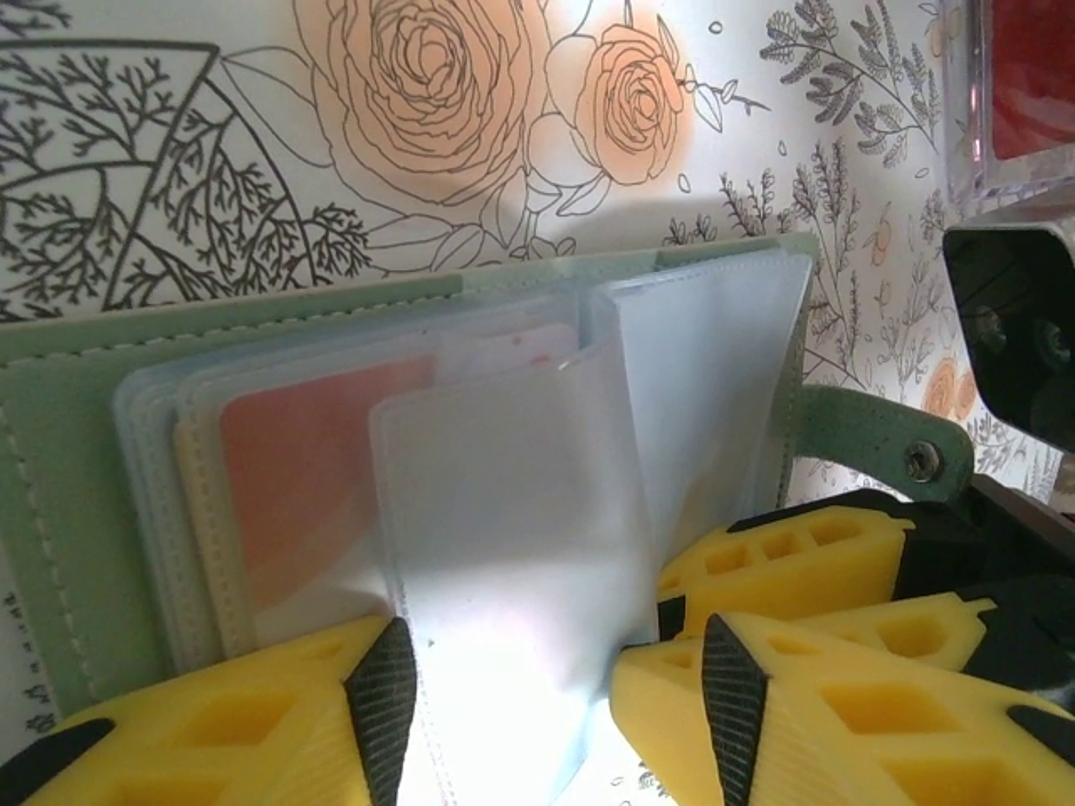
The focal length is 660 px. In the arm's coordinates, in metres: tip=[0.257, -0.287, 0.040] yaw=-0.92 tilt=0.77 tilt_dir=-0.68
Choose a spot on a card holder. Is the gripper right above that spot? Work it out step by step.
Card holder: at (68, 487)
Where the gripper would land: (487, 599)
Gap right in the picture ≈ -0.049 m
Gap up in the picture ≈ 0.031 m
Picture right, in the arm's axes = (cos(yaw), sin(yaw)) = (cos(-0.92), sin(-0.92)) = (0.606, -0.796)
Picture up, in the arm's axes = (-sin(yaw), cos(yaw)) = (0.796, 0.606)
Move = gap right · picture right + gap up · picture up = -0.049 · (0.606, -0.796) + 0.031 · (0.796, 0.606) = (-0.005, 0.058) m
Goal = tip + move = (0.257, -0.287) + (-0.005, 0.058) = (0.252, -0.229) m
Distance to move = √((-0.005)² + 0.058²) = 0.058 m
Lined up (within 0.02 m)? 0.058 ≥ 0.02, so no
